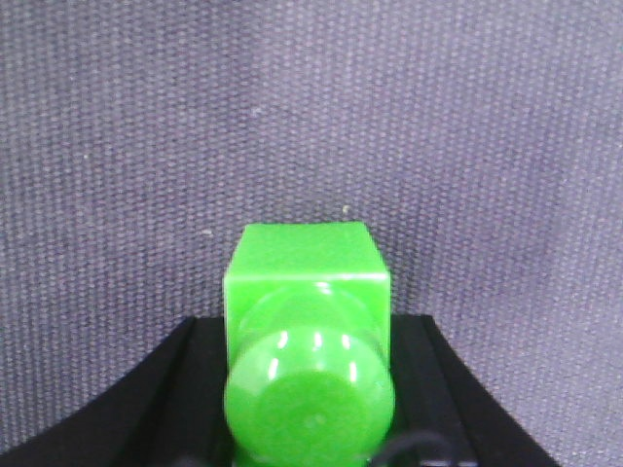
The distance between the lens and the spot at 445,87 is 119mm.
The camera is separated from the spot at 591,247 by 129mm.
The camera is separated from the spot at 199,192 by 124mm.
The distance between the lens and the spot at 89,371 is 135mm.
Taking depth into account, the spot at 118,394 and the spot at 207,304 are 57mm apart.
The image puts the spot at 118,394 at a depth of 75mm.
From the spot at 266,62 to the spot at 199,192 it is 37mm.
